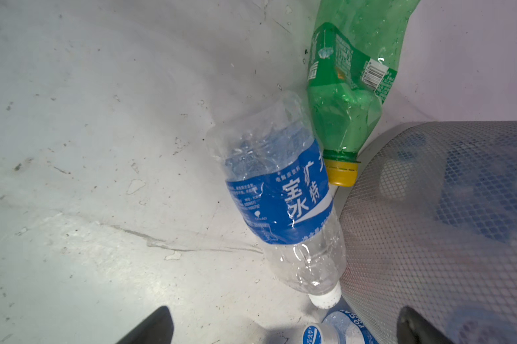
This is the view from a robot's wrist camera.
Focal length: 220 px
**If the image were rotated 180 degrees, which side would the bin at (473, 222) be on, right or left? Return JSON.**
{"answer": "left"}

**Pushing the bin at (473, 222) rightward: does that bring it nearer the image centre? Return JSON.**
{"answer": "no"}

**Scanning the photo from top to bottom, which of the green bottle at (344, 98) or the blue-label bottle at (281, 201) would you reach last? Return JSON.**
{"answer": "the blue-label bottle"}

